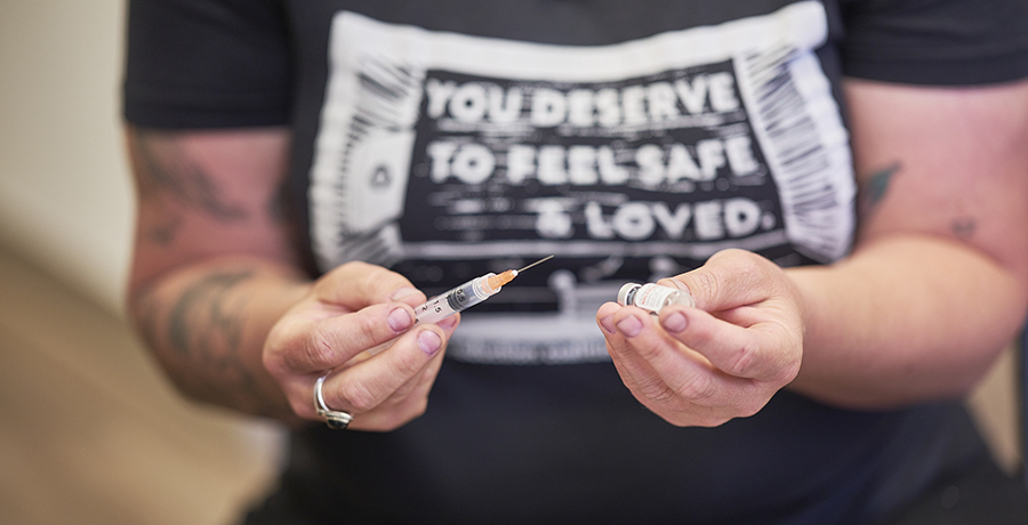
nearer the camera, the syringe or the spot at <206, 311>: The syringe.
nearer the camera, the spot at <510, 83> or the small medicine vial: The small medicine vial.
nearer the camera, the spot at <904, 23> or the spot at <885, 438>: The spot at <904, 23>.
